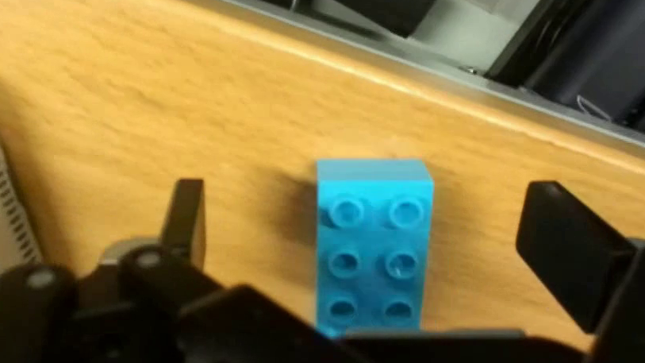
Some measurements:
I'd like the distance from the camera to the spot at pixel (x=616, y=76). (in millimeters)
328 mm
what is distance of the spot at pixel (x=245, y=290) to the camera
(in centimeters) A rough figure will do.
10 cm
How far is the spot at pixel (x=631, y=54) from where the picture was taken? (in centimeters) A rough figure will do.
32 cm
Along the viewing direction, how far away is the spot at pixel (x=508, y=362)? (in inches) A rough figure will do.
4 in
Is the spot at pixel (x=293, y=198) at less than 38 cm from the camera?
yes
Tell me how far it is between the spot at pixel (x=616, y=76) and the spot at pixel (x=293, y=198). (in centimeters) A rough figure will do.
22 cm
